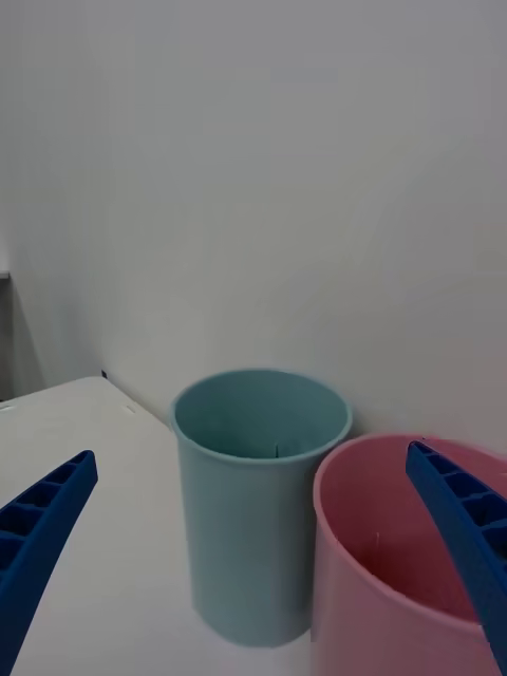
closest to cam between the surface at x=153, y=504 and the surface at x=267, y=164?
Closer: the surface at x=267, y=164

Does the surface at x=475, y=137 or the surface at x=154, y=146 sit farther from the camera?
I'd go with the surface at x=154, y=146.

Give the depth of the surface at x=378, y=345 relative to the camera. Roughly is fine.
382 mm.

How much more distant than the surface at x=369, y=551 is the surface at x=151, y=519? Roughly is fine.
Something like 178 mm.

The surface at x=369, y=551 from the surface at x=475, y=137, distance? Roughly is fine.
Estimated: 340 mm.

